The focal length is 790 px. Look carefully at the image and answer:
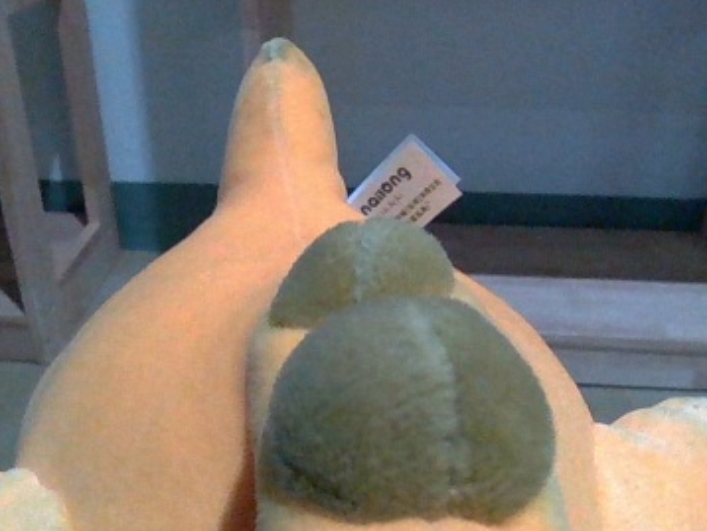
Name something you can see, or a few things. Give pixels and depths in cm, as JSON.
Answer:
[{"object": "plush", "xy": [326, 482], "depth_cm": 6.5}]

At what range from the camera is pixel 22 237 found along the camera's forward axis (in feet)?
2.91

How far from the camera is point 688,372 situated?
954 mm

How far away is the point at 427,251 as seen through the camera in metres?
0.09

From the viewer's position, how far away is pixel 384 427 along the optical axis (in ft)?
0.21

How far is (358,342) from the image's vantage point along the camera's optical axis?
69 mm

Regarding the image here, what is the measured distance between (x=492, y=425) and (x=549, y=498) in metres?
0.01

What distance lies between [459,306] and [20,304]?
1011 mm

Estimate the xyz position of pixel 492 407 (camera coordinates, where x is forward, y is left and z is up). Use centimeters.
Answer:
(6.7, -1.2, -1.2)

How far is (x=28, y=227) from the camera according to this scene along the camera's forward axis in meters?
0.88

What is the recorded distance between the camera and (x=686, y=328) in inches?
37.74

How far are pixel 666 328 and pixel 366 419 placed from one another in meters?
0.97

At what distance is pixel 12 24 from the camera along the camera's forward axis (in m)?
1.07

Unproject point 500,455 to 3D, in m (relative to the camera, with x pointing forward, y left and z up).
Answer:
(0.066, -0.012, -0.016)
